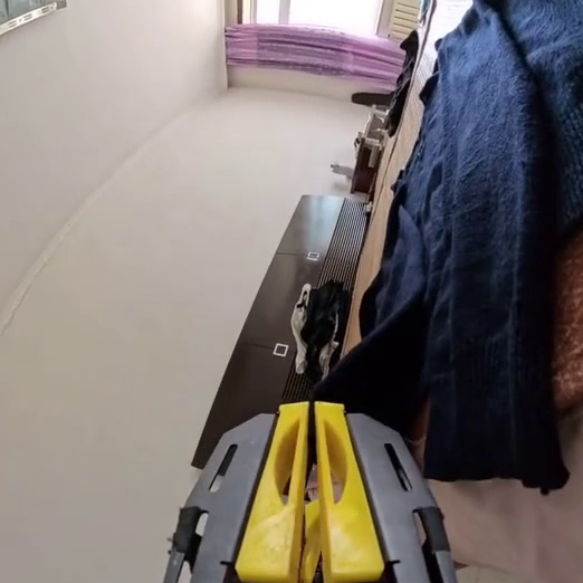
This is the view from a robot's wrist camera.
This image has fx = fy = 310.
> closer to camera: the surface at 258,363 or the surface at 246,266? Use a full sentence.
Measured from the camera, the closer of the surface at 258,363 and the surface at 246,266 is the surface at 258,363.
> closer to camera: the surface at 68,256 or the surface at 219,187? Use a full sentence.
Measured from the camera, the closer of the surface at 68,256 and the surface at 219,187 is the surface at 68,256.
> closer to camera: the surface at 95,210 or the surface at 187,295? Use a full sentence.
Measured from the camera, the closer of the surface at 95,210 and the surface at 187,295 is the surface at 187,295.
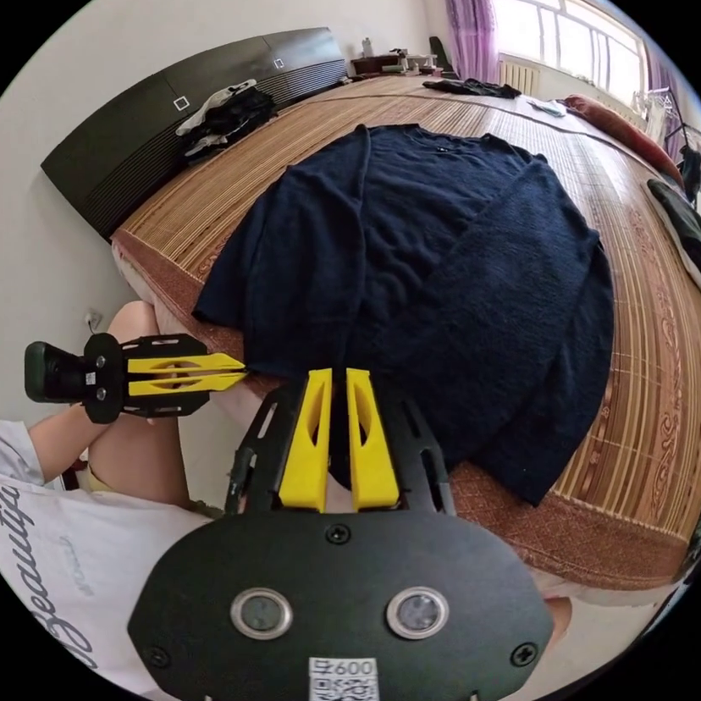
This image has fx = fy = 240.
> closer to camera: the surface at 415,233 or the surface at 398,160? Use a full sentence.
Measured from the camera, the closer of the surface at 415,233 and the surface at 398,160 is the surface at 415,233.
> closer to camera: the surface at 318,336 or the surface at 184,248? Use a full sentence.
Measured from the camera, the closer of the surface at 318,336 and the surface at 184,248 is the surface at 318,336.
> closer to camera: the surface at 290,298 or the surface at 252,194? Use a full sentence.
Measured from the camera, the closer of the surface at 290,298 and the surface at 252,194 is the surface at 290,298.
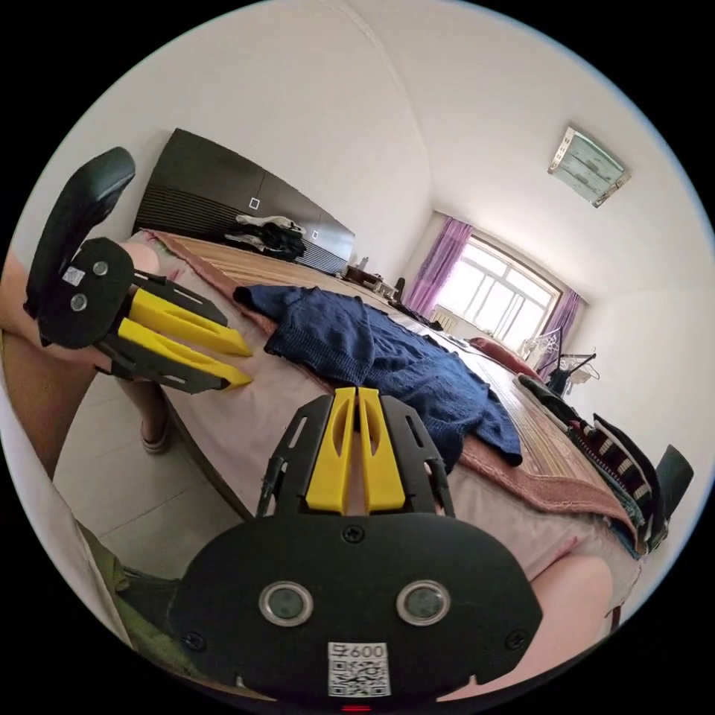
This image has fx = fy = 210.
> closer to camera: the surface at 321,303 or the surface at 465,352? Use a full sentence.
Measured from the camera, the closer of the surface at 321,303 and the surface at 465,352 is the surface at 321,303.
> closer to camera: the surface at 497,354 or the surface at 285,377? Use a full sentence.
Measured from the camera, the closer of the surface at 497,354 and the surface at 285,377 is the surface at 285,377.
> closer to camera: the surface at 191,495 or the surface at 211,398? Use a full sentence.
Measured from the camera, the closer of the surface at 191,495 and the surface at 211,398 is the surface at 211,398.
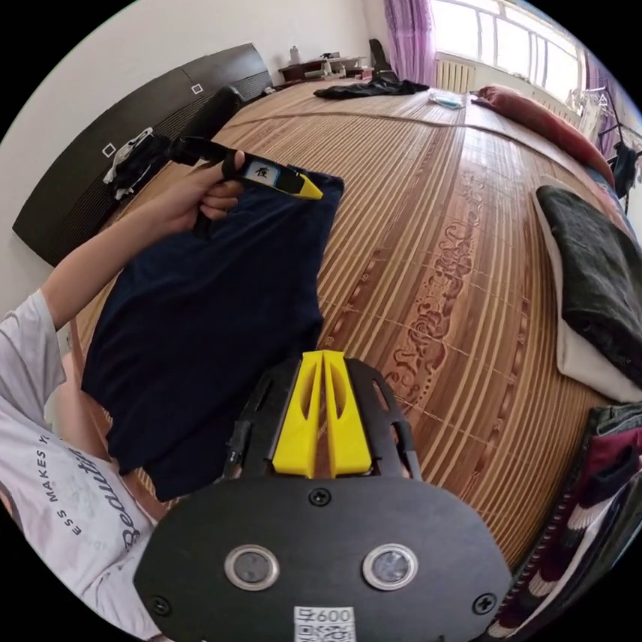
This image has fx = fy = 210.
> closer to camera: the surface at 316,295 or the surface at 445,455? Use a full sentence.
Measured from the camera, the closer of the surface at 316,295 and the surface at 445,455 is the surface at 445,455.
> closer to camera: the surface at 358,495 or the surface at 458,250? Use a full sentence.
Measured from the camera, the closer of the surface at 358,495 and the surface at 458,250 is the surface at 358,495.
